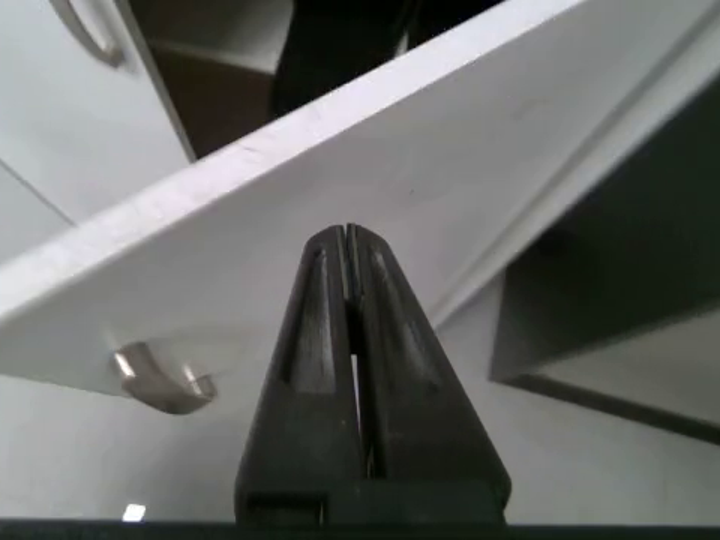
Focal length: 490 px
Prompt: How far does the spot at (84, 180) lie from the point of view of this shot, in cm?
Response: around 54.6 cm

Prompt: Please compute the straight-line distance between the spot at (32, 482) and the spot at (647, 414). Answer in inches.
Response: around 44.2 in

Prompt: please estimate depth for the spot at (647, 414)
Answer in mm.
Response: around 904 mm

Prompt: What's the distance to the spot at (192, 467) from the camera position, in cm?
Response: around 90.4 cm

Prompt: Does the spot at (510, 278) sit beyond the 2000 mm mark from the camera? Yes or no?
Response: no

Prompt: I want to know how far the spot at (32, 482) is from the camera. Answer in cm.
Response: around 87.0 cm

